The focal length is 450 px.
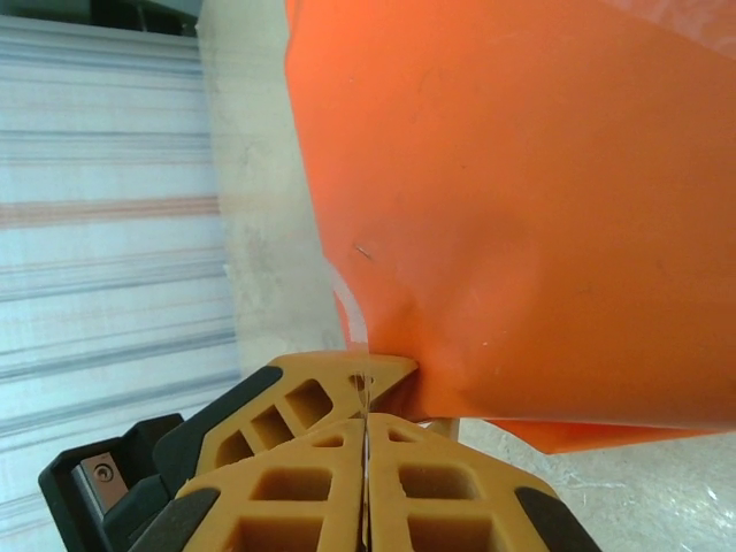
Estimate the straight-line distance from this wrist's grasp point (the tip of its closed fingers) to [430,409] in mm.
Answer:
31

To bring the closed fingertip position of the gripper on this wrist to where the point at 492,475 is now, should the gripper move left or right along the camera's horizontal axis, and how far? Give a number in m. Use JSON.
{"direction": "right", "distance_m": 0.018}

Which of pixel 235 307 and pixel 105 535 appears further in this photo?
pixel 235 307

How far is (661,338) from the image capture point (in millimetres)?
67

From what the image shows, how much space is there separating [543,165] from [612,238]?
18 millimetres

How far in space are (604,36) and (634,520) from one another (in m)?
0.157

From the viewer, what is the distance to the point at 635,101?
2.58 inches

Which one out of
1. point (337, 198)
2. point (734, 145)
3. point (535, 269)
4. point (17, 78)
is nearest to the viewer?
point (734, 145)

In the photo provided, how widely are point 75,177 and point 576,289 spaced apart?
2.513 ft

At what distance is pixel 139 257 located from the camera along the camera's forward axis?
710mm

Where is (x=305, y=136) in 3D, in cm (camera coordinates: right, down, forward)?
(-2.3, -5.3, 17.5)

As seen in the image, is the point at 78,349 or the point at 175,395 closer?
the point at 78,349

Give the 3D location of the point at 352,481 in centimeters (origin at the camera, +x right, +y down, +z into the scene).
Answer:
(-0.2, 3.0, 6.6)

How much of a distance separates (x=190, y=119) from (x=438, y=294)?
749 millimetres

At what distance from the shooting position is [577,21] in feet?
0.239

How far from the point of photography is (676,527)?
14.0cm

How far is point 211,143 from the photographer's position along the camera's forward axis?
0.758 m

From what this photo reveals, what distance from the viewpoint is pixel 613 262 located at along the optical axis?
0.071 metres

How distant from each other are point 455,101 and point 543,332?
5.2cm

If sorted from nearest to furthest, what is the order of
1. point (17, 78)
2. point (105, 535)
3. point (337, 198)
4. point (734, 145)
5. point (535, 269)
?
point (734, 145)
point (535, 269)
point (105, 535)
point (337, 198)
point (17, 78)

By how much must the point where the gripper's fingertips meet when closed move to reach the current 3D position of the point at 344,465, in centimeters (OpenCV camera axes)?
(-0.4, -0.4, -2.3)

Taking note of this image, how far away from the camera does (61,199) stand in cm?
66.0

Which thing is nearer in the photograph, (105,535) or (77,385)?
(105,535)

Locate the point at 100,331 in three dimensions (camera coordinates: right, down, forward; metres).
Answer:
(-0.402, 0.089, 0.684)

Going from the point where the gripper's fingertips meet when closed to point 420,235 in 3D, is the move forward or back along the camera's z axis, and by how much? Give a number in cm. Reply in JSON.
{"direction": "forward", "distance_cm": 2.1}

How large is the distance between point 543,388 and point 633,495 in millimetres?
101

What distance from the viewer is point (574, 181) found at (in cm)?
7.5
